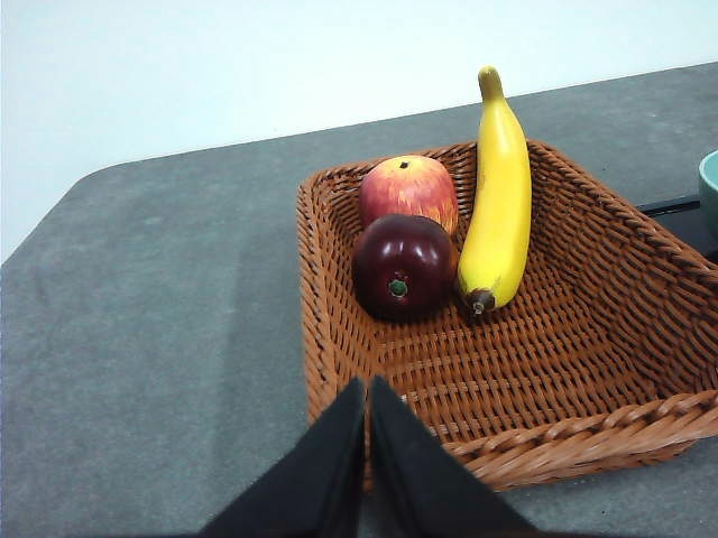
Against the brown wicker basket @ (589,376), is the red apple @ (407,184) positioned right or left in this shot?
left
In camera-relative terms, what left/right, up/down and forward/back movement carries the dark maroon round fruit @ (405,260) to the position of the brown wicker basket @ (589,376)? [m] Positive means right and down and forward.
0.092, 0.060, -0.024
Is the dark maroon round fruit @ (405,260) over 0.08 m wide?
no
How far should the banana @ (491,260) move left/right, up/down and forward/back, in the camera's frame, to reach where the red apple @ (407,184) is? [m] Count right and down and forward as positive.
-0.044, -0.051, 0.047
